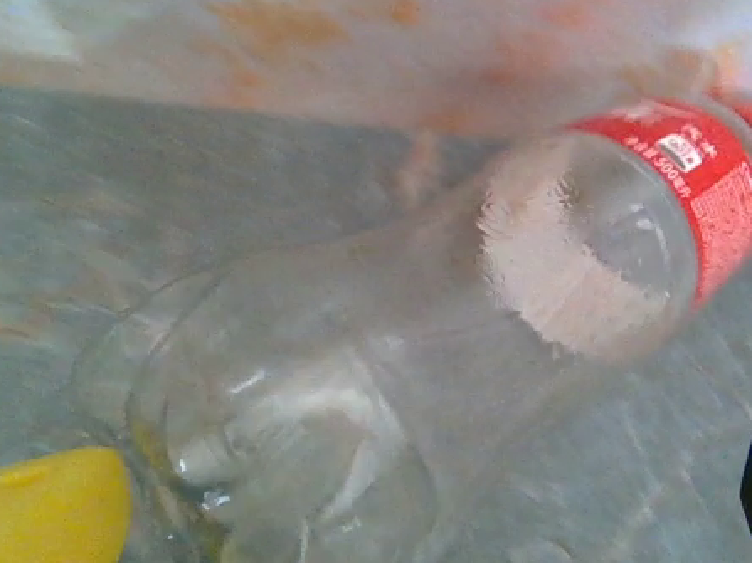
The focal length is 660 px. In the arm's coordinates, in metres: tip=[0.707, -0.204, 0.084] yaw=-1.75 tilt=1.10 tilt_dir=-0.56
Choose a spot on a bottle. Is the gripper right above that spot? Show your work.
Bottle: at (310, 405)
Going straight down, the gripper lands at: (287, 501)
Offset right in the image ~ 0.004 m
Offset up in the image ~ 0.019 m
Image right, in the arm's axes = (cos(yaw), sin(yaw)) = (cos(-1.75), sin(-1.75)) = (-0.178, -0.984)
Image up, in the arm's axes = (-sin(yaw), cos(yaw)) = (0.984, -0.178)
Move = offset right * image right + offset up * image up = 0.004 * (-0.178, -0.984) + 0.019 * (0.984, -0.178) = (0.018, -0.007) m
Goal = tip + move = (0.707, -0.204) + (0.018, -0.007) = (0.725, -0.211) m
Length of the move = sqrt(0.018**2 + (-0.007)**2) = 0.019 m
Lined up (within 0.02 m)? 0.019 < 0.02, so yes
